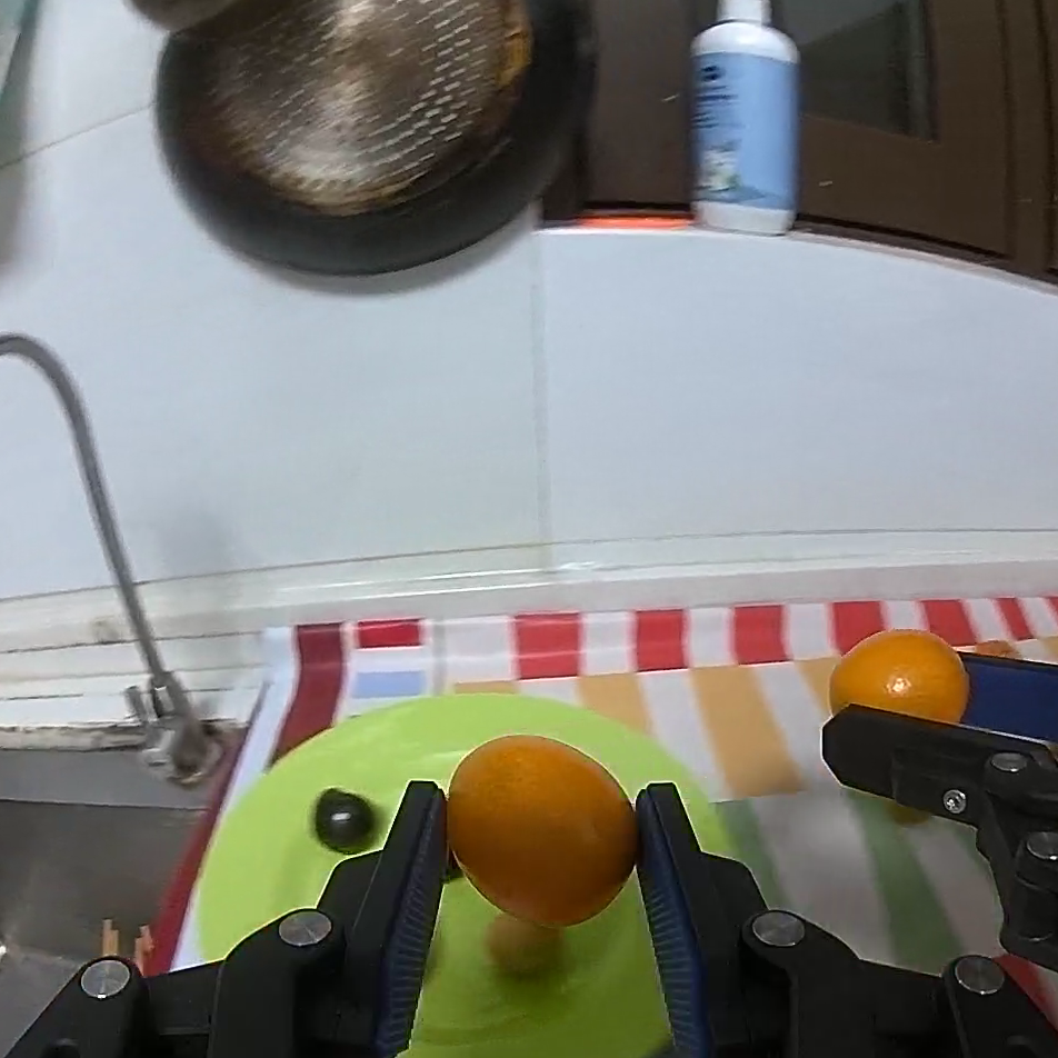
Query: How far does the orange @ (545, 838) lie from the point of view of this shot, in m?
Result: Roughly 0.109 m
Query: will need to grip the orange @ (545, 838), how wide is it
(in m)
Result: Roughly 0.035 m
Query: What's the depth of the green plate in this frame, in m?
Result: Roughly 0.202 m
Query: I need the actual distance from the green plate @ (501, 1049) to the orange @ (545, 838), not the on-screen one. (in m)
Result: Roughly 0.144 m
